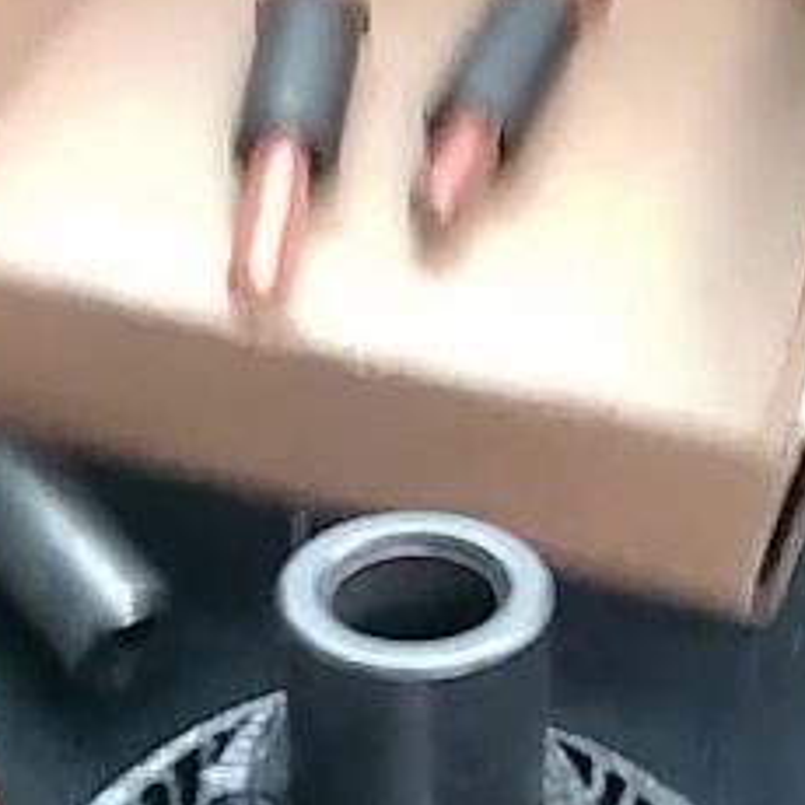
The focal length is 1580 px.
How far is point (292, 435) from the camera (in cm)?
21.3
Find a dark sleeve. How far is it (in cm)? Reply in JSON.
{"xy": [414, 712], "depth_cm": 10.6}
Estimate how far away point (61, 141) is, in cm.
27.2
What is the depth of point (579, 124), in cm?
27.8
